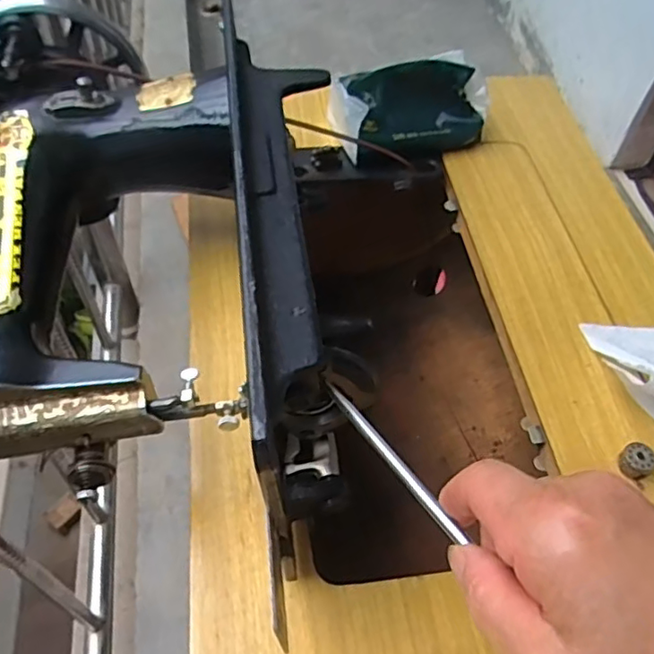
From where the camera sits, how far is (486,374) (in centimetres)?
66.0

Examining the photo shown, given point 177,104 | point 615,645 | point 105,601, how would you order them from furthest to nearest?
1. point 105,601
2. point 177,104
3. point 615,645

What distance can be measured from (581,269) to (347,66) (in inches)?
70.79

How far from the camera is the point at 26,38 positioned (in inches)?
18.60

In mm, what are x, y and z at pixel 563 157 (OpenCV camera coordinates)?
(251, -179, 637)

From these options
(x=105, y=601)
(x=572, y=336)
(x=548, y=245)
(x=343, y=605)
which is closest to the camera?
(x=343, y=605)

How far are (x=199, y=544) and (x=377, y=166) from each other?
396mm

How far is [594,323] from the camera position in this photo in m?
0.507

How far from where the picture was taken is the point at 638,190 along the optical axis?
163.9 cm

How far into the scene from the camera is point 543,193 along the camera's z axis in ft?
1.983

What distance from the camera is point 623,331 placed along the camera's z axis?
50.1cm

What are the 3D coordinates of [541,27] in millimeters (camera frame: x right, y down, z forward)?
(684, -954, 1926)

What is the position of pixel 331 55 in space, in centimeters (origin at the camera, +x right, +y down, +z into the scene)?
(1.8, -93.1, 209.6)

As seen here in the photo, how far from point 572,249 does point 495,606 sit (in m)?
0.426

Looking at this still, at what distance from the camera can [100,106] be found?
1.420 ft

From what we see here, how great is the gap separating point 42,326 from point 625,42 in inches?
67.30

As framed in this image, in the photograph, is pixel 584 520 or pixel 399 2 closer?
pixel 584 520

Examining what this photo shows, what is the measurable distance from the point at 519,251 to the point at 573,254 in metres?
0.051

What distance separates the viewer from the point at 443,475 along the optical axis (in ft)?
2.054

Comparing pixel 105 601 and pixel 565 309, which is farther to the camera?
pixel 105 601

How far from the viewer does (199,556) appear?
0.377 metres

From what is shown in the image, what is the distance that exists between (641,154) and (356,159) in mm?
1340
